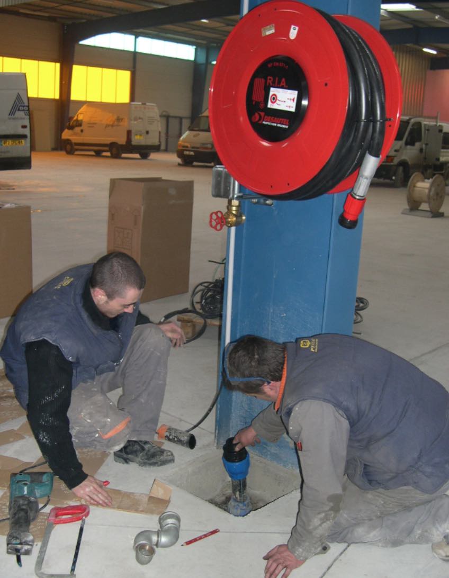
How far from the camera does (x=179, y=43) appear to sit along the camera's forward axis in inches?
1070

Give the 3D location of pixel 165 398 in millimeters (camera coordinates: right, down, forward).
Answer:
(-350, 652, 3676)

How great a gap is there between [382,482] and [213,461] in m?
0.98

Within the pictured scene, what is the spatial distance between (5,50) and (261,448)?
2286cm

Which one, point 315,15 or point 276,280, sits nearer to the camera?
point 315,15

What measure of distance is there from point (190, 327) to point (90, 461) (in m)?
1.99

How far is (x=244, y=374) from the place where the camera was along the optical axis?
2.19 m

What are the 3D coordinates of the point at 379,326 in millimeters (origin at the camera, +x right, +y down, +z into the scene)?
(1299, 312, 5176)

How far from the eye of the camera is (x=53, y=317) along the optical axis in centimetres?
243

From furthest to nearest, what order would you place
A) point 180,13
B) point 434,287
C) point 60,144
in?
1. point 60,144
2. point 180,13
3. point 434,287

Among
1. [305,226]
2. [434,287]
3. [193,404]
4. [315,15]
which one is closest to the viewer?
[315,15]

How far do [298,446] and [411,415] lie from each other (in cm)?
42

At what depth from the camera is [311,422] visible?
2.06 m

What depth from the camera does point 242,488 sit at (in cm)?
285

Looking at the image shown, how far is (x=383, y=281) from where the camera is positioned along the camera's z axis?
669 cm

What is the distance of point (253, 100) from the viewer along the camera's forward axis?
7.98ft

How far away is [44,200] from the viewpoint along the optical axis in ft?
36.5

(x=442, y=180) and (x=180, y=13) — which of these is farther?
(x=180, y=13)

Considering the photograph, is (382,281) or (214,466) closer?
(214,466)

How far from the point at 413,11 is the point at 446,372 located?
17.5m

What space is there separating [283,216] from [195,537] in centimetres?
137

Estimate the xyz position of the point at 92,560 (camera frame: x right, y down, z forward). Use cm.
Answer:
(-48, 99, 225)

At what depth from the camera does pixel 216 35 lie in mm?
25391
